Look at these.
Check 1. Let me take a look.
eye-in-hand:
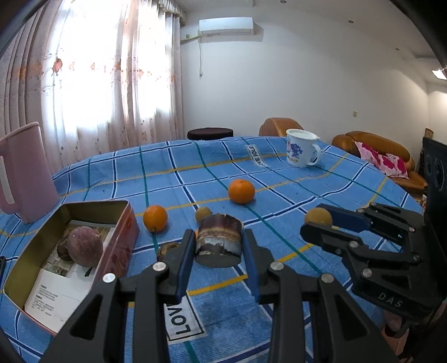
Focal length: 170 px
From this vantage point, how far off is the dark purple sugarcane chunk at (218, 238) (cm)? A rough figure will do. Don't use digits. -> Eleven centimetres.
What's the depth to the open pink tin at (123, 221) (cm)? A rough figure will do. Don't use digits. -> Eighteen centimetres.
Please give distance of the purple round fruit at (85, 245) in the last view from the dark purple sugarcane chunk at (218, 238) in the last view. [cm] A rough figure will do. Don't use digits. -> Sixteen centimetres.
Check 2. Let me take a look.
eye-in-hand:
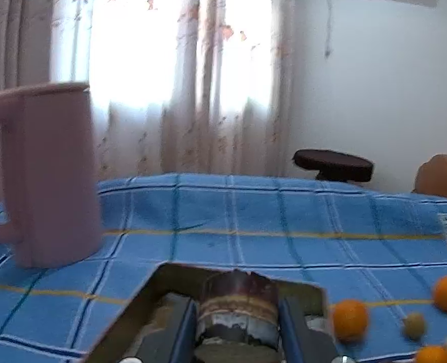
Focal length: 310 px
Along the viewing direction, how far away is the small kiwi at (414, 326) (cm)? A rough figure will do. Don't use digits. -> Twenty-two centimetres.
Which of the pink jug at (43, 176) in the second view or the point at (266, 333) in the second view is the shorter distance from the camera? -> The point at (266, 333) in the second view.
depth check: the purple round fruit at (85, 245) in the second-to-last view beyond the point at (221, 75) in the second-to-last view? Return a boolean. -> False
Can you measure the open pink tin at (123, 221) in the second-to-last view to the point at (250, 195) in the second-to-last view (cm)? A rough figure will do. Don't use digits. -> Twenty centimetres.
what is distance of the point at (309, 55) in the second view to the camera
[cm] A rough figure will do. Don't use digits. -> Two hundred fifty centimetres.
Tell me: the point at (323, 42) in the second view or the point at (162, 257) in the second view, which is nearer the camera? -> The point at (162, 257) in the second view.
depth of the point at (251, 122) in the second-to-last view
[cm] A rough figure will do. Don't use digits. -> Two hundred thirty-eight centimetres.
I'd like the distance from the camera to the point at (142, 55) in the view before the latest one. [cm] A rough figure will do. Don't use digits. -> One hundred twenty-two centimetres.
